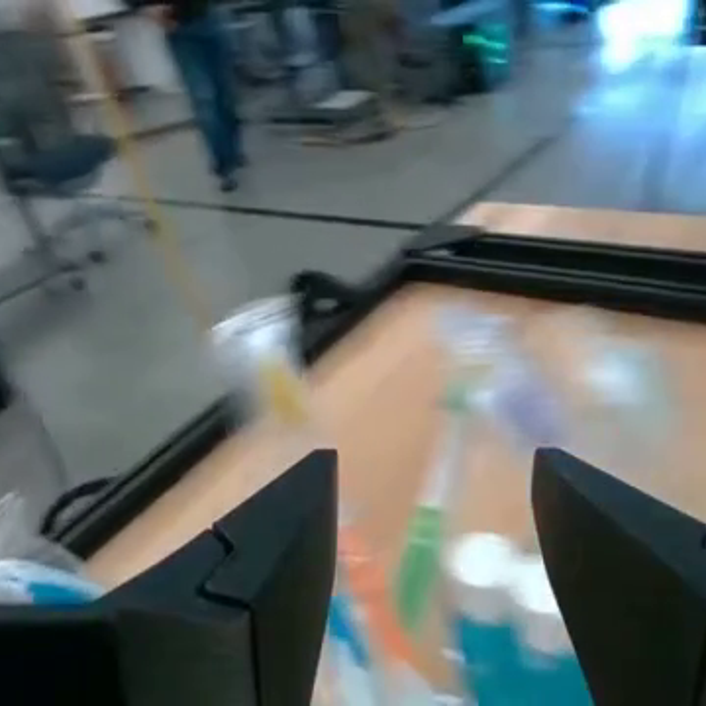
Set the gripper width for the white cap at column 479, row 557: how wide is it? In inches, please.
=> 0.8 in
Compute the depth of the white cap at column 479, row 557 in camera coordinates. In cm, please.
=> 20.9 cm
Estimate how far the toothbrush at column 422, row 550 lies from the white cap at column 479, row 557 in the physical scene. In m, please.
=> 0.022 m
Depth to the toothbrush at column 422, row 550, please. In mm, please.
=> 223 mm
